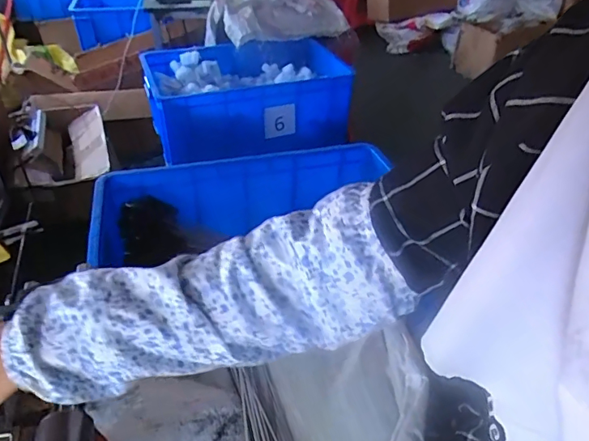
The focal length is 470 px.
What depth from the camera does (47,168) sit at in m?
1.51

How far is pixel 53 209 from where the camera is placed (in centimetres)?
152.4

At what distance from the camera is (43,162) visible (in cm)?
150.7

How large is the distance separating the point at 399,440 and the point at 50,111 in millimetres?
1631

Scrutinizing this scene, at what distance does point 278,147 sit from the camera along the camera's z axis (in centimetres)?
152.4

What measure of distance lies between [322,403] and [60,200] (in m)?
1.30

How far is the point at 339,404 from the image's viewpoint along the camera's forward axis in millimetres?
482

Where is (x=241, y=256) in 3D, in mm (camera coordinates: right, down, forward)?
(-38, 26, 341)

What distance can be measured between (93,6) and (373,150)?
1413mm

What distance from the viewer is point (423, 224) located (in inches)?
11.10

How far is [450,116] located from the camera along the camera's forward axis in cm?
26.7

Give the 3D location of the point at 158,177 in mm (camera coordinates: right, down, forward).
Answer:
(-276, -87, 954)

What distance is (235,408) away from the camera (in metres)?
0.47

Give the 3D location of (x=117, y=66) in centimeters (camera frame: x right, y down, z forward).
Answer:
(-69.0, -60.0, 184.2)

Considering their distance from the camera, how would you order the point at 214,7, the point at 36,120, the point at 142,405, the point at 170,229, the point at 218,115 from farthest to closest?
1. the point at 214,7
2. the point at 36,120
3. the point at 218,115
4. the point at 170,229
5. the point at 142,405

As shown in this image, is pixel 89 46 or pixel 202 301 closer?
pixel 202 301

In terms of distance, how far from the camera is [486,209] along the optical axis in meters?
0.24

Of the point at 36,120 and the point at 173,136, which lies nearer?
the point at 173,136

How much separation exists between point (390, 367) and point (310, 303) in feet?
0.66

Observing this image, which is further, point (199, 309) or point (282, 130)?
point (282, 130)

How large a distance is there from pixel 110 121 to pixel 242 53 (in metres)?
0.58

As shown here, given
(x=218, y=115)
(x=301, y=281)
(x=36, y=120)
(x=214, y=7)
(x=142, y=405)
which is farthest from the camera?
(x=214, y=7)
